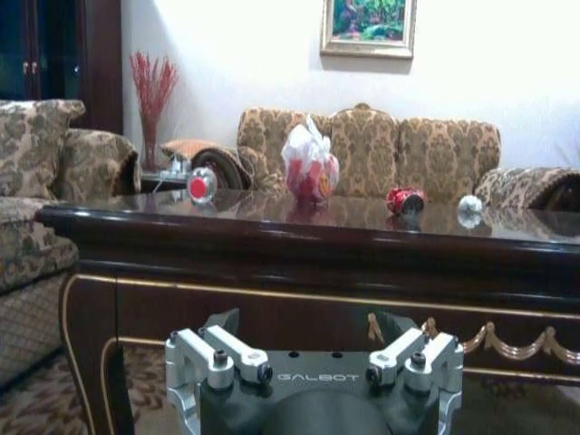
If I'm looking through this camera, how far away is the spot at column 351, row 284 (feet)?
1.8 feet
The spot at column 330, row 38 is how far from the camera (feet)?
8.1 feet
I need to know which of the spot at column 52, row 73 and the spot at column 360, row 223 is farther from the camera.
The spot at column 52, row 73
What's the distance from my viewpoint to the spot at column 285, row 101 (feet)?
8.4 feet
Checking: how far is the spot at column 468, row 75 from my camera right now (feet)?
8.0 feet
What's the depth to the spot at column 341, row 267 (feet)?
1.7 feet
